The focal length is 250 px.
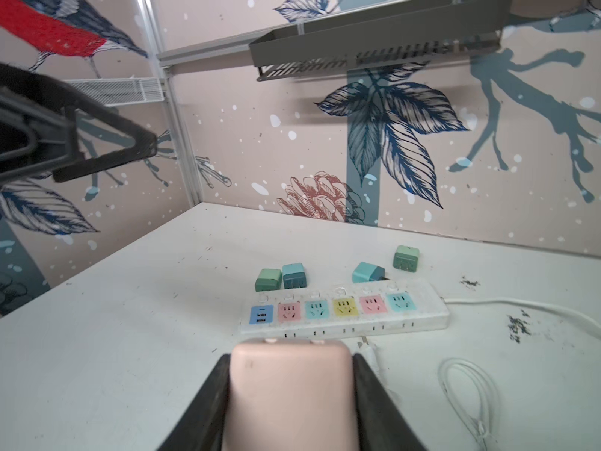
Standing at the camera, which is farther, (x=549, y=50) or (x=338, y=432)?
(x=549, y=50)

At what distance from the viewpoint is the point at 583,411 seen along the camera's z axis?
281 mm

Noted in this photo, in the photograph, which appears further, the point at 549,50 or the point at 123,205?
the point at 123,205

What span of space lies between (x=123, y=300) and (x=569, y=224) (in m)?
0.88

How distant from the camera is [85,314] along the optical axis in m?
0.45

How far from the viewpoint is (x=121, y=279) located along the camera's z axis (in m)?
0.53

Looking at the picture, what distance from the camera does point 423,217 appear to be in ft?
2.06

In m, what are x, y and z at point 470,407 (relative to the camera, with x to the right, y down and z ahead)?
(0.187, 0.188, 0.290)

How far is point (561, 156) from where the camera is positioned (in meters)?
0.48

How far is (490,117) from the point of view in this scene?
0.50 metres

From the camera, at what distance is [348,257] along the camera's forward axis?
1.770 ft

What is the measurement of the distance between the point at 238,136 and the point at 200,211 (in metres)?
0.26

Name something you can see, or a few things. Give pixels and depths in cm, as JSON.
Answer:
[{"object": "power strip", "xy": [342, 312], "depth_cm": 37.7}, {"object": "pink plug", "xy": [291, 390], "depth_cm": 7.7}]

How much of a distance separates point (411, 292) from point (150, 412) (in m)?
0.38

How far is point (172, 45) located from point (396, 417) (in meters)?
0.92

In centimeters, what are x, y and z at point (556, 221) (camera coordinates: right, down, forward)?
(50.8, -0.9, 52.0)

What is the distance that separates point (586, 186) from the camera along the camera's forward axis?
18.90 inches

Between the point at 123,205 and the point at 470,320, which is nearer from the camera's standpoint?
the point at 470,320
